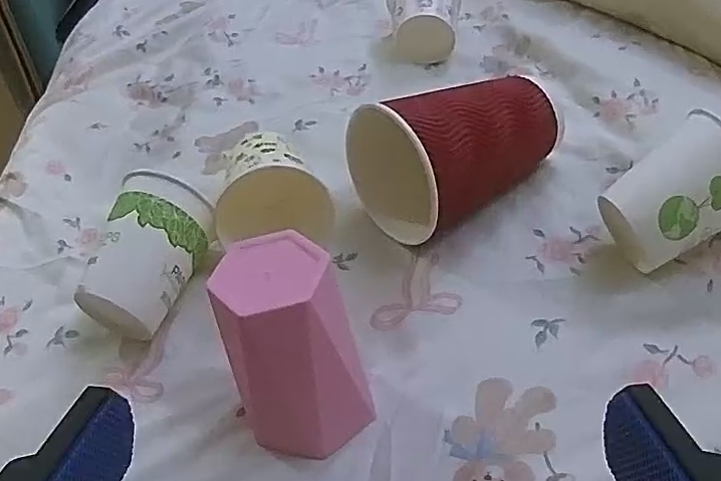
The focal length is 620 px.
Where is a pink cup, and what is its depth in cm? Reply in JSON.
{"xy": [272, 289], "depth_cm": 24.4}
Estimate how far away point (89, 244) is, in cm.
41.5
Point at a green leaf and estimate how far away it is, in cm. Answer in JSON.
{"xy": [680, 217], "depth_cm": 30.0}
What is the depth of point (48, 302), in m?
0.374
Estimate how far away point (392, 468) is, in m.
0.271
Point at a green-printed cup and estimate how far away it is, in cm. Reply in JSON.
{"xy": [161, 221], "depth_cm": 33.6}
